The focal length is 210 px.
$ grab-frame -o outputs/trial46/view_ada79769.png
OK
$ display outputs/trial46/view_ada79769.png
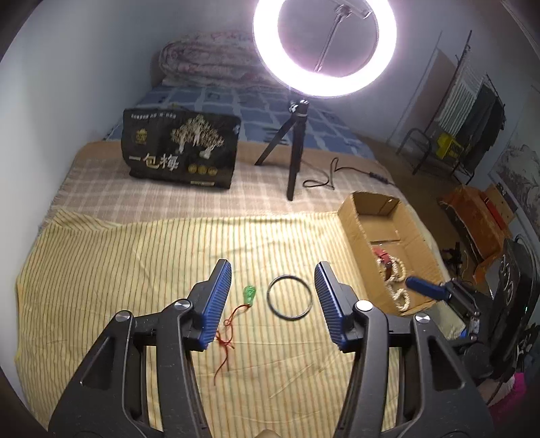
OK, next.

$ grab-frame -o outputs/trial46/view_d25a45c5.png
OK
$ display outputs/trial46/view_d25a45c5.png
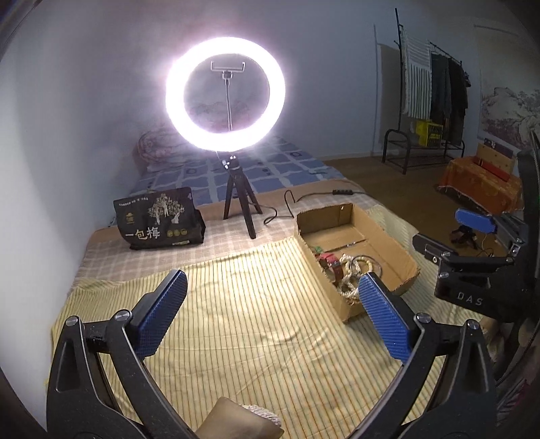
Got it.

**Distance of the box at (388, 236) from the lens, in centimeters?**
38.9

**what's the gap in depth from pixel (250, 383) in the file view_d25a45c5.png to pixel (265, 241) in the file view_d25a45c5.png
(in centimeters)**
27.7

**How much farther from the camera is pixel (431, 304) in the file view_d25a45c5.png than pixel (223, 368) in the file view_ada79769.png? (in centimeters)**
8.5

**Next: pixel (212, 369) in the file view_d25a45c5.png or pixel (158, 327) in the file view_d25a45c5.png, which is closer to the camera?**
pixel (158, 327) in the file view_d25a45c5.png

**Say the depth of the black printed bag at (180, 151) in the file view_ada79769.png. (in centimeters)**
34.7

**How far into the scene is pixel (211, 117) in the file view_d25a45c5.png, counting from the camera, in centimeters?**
40.2

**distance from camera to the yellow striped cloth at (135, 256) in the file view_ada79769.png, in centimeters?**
26.6

